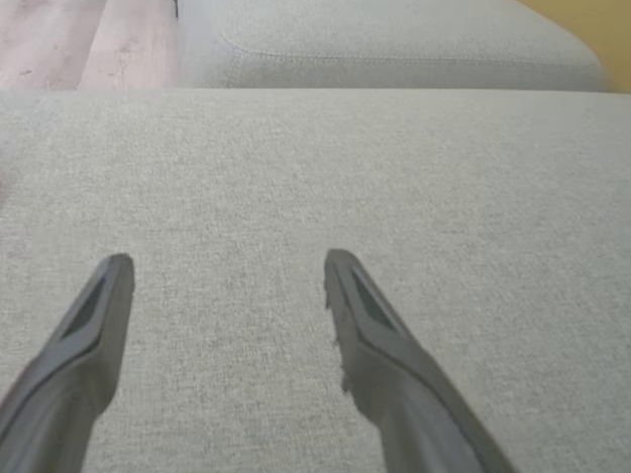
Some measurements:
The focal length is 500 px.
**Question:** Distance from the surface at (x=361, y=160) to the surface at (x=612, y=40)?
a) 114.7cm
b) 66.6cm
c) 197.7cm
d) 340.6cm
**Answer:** b)

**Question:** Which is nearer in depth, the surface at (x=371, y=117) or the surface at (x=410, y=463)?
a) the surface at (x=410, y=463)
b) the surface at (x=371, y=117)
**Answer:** a)

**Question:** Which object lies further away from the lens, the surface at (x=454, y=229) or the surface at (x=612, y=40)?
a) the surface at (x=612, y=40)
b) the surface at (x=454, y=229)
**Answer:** a)

